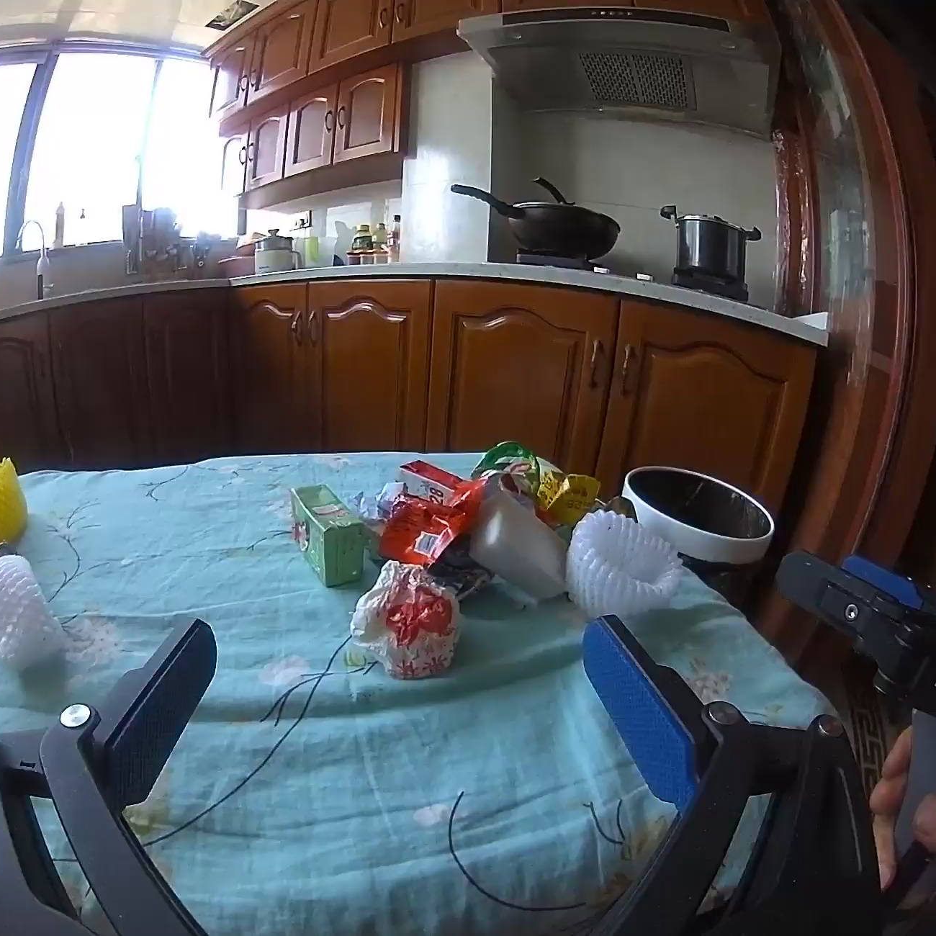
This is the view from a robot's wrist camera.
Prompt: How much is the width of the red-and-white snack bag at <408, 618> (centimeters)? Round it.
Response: 6 cm.

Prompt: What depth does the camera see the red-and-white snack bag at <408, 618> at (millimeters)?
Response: 255 mm.

